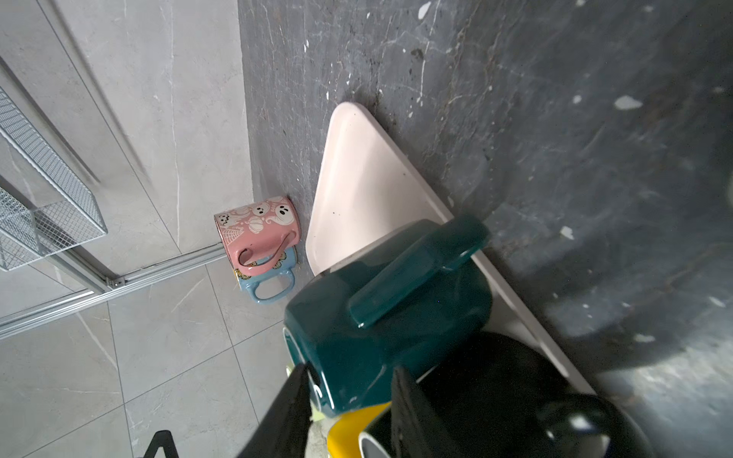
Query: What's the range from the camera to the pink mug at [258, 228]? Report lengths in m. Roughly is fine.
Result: 0.40 m
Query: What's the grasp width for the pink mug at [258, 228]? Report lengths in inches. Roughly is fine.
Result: 4 in
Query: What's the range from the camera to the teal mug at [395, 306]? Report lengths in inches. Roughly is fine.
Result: 5 in
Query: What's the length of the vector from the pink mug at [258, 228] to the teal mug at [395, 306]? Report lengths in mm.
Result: 315 mm
